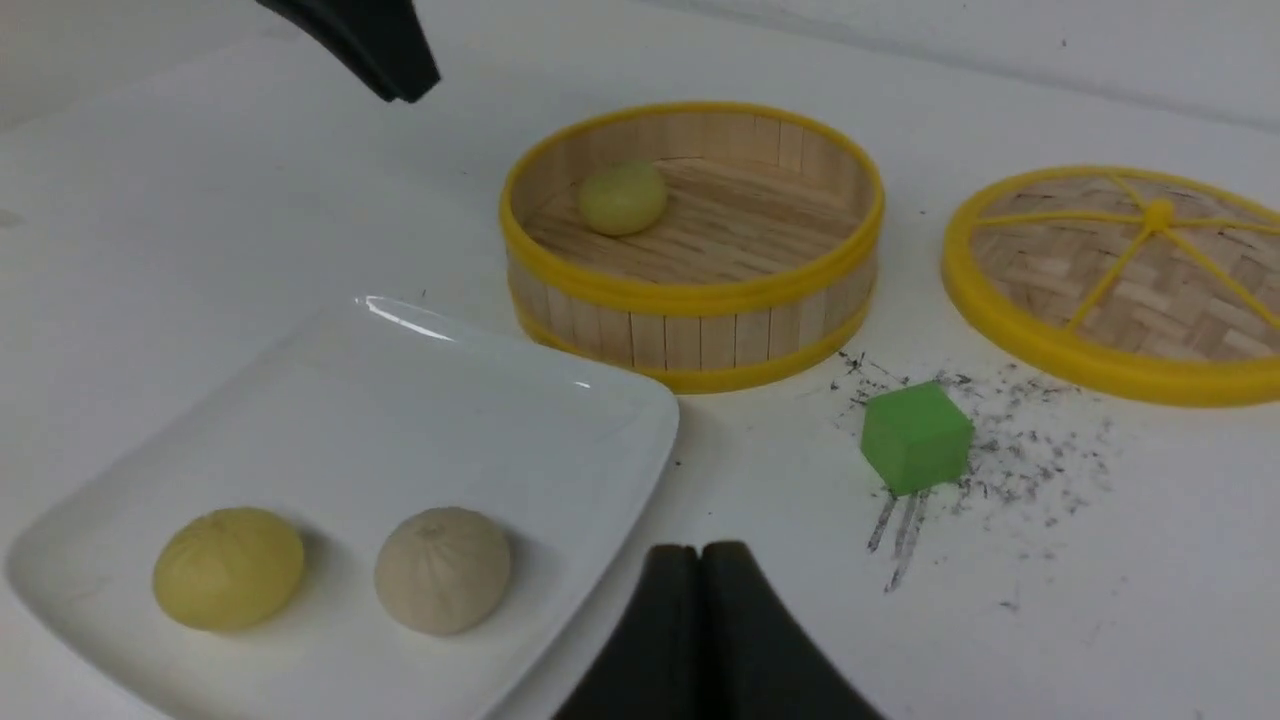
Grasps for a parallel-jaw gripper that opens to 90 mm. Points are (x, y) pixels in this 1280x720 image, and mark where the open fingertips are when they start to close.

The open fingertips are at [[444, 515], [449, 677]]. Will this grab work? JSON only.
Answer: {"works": true}

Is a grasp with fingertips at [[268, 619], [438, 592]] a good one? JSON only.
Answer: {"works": false, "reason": "finger_hits_object"}

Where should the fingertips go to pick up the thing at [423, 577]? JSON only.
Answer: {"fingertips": [[361, 609], [525, 543]]}

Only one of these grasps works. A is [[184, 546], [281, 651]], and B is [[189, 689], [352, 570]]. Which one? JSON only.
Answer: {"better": "A", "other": "slips"}

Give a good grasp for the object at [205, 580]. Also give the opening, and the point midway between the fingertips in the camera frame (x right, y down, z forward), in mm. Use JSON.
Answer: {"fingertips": [[142, 588], [341, 566]], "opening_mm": 84, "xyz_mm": [-179, 86, 391]}

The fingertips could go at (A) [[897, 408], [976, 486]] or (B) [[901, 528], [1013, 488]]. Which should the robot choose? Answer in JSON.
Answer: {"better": "A", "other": "misses"}

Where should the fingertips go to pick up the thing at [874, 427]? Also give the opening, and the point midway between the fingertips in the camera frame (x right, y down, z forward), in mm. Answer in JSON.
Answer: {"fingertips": [[852, 407], [941, 516]], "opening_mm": 79, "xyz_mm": [111, 38, 429]}

